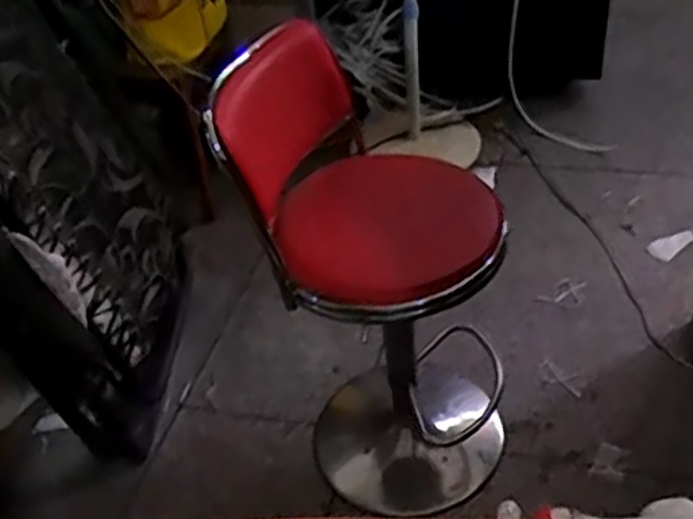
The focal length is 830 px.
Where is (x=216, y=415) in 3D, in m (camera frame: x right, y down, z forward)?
(-0.288, 0.346, 1.837)

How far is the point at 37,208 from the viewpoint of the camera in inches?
56.11

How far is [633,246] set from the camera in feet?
6.832

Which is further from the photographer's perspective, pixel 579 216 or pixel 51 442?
pixel 579 216

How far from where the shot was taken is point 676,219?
209.7 cm

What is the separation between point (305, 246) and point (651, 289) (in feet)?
3.468

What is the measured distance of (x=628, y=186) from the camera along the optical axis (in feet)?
7.389

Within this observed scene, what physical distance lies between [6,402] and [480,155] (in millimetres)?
1434

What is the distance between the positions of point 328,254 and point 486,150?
119.7 centimetres

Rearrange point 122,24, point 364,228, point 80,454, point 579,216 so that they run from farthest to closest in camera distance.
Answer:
point 579,216 → point 122,24 → point 80,454 → point 364,228

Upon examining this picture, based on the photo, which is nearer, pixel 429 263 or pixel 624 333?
pixel 429 263

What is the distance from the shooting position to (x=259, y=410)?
1805mm

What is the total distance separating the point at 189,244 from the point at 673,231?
1.224m

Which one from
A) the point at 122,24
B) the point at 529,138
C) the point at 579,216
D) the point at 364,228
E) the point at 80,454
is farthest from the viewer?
the point at 529,138

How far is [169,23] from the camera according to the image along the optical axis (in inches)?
76.38

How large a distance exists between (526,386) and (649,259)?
1.752 feet

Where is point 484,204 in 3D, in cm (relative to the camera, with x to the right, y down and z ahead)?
(25.2, -10.1, 150.3)

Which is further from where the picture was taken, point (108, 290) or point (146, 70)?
point (146, 70)

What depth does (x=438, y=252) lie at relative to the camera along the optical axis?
4.779ft

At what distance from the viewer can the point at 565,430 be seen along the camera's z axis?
5.661 feet

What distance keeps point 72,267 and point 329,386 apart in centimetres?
63.7

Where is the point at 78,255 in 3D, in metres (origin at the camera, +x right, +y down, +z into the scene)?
(-0.468, -0.007, 1.469)

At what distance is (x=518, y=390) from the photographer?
1.743m
